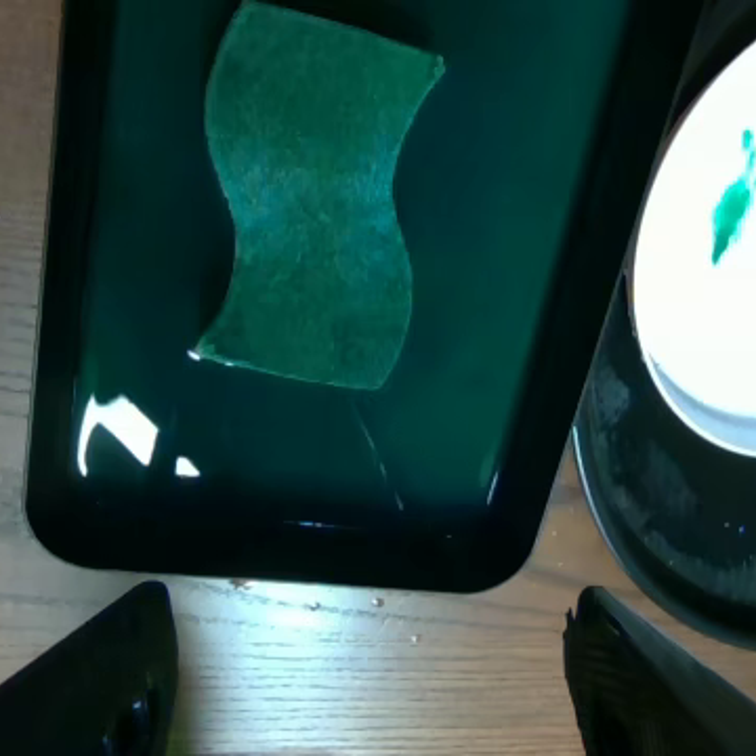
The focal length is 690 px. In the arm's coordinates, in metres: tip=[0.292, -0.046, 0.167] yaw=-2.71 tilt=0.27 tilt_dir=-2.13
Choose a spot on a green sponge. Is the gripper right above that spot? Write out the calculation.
Green sponge: at (318, 87)
Where the gripper would land: (275, 348)
Offset right in the picture ~ 0.016 m
Offset up in the picture ~ 0.083 m
Picture right, in the arm's axes = (cos(yaw), sin(yaw)) = (cos(-2.71), sin(-2.71)) = (-0.908, -0.418)
Picture up, in the arm's axes = (-sin(yaw), cos(yaw)) = (0.418, -0.908)
Move = offset right * picture right + offset up * picture up = 0.016 * (-0.908, -0.418) + 0.083 * (0.418, -0.908) = (0.020, -0.082) m
Target = tip + move = (0.292, -0.046) + (0.020, -0.082) = (0.312, -0.128) m
Distance to move = sqrt(0.020**2 + (-0.082)**2) = 0.084 m
Lined up (within 0.02 m)? 0.084 >= 0.02, so no
